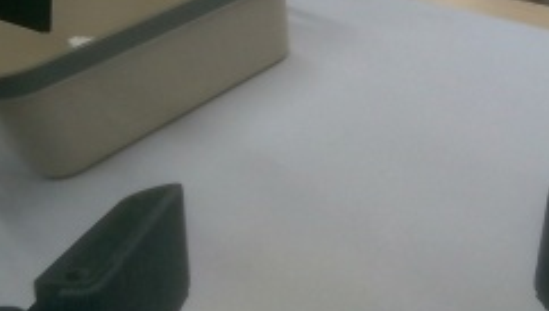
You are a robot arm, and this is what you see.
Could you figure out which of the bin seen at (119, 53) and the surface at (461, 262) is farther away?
The bin seen at (119, 53).

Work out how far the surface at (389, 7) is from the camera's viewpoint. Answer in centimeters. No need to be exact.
53 cm.

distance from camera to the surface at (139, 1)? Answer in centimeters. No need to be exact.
54 cm.

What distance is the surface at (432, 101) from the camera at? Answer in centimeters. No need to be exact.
38 cm.

